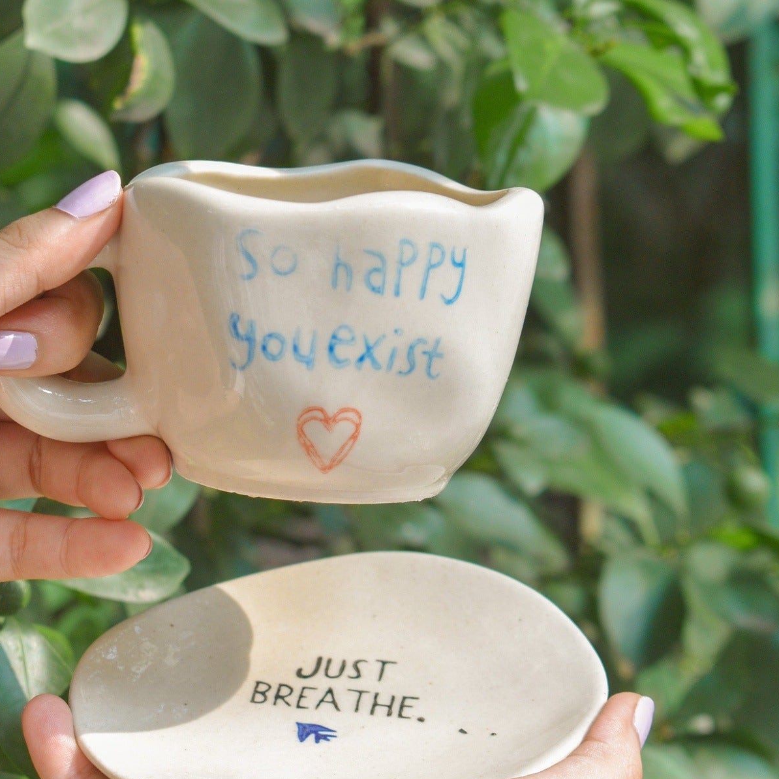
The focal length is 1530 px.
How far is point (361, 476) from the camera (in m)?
0.328
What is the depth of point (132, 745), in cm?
35.4
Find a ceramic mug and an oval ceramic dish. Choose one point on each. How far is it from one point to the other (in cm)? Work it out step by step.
Ceramic mug: pixel (303, 327), depth ≈ 31.1 cm
Oval ceramic dish: pixel (338, 691), depth ≈ 38.9 cm
Difference in the image plane ≈ 8.7 cm
Depth difference = 38.9 - 31.1 = 7.8 cm
Distance = √(difference in the image plane² + depth difference²) = √(8.7² + 7.8²) = 11.7 cm
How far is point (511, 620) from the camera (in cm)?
39.1
